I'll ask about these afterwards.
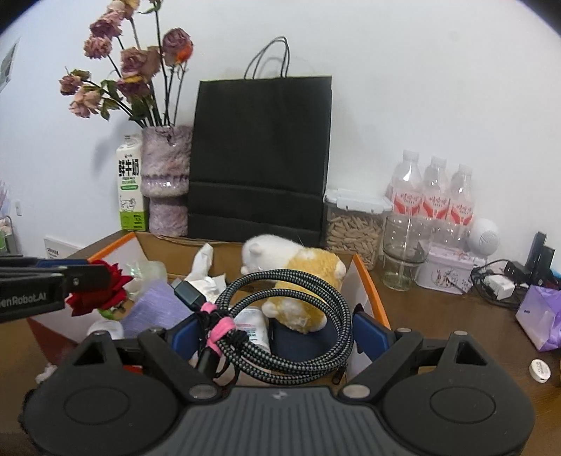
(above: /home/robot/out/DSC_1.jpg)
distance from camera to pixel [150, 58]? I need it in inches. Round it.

12 in

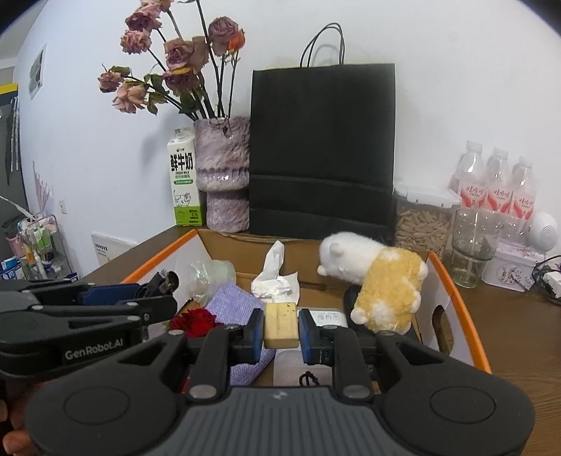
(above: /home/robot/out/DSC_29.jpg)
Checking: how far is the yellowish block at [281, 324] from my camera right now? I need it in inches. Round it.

5 in

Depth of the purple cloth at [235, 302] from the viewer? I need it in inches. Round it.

11 in

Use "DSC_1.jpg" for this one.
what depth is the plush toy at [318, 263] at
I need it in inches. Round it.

10 in

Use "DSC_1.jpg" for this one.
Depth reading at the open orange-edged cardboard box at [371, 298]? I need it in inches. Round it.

10 in

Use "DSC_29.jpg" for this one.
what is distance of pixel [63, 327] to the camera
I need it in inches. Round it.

3 in

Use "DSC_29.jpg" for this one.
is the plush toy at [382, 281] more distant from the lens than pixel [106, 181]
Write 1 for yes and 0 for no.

0

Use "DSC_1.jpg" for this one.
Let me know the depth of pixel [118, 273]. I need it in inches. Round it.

7 in

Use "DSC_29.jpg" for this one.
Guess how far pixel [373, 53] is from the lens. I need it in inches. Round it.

15 in

